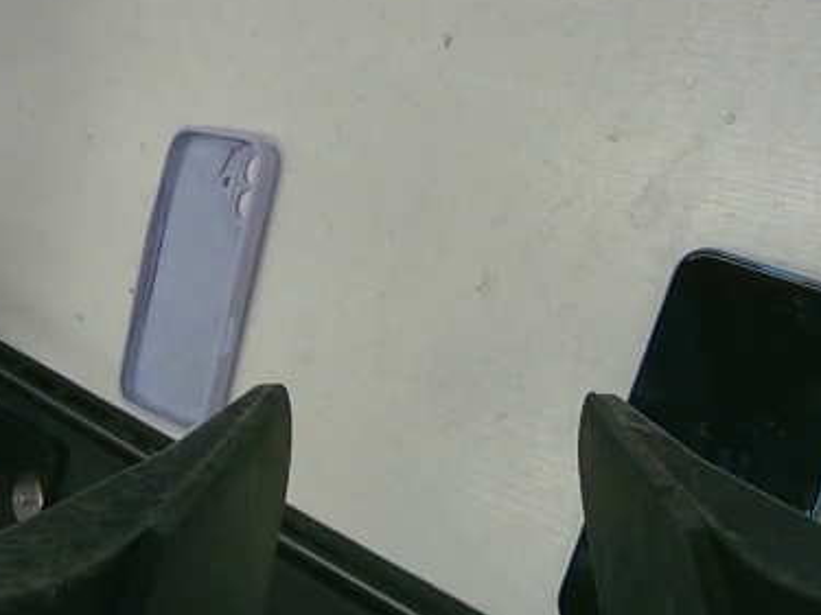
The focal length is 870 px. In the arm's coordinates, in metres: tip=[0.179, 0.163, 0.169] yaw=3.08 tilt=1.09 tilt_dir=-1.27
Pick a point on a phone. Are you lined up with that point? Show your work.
Phone: pixel (758, 353)
Spot straight below the gripper: (716, 398)
Gap right in the picture ≈ 0.014 m
Gap up in the picture ≈ 0.015 m
Picture right, in the arm's axes = (cos(yaw), sin(yaw)) = (cos(3.08), sin(3.08)) = (-0.998, 0.062)
Picture up, in the arm's axes = (-sin(yaw), cos(yaw)) = (-0.062, -0.998)
Move = gap right * picture right + gap up * picture up = 0.014 * (-0.998, 0.062) + 0.015 * (-0.062, -0.998) = (-0.015, -0.014) m
Goal = tip + move = (0.179, 0.163) + (-0.015, -0.014) = (0.164, 0.149) m
Length of the move = sqrt((-0.015)^2 + (-0.014)^2) = 0.021 m
Lined up (within 0.02 m)? 0.021 >= 0.02, so no
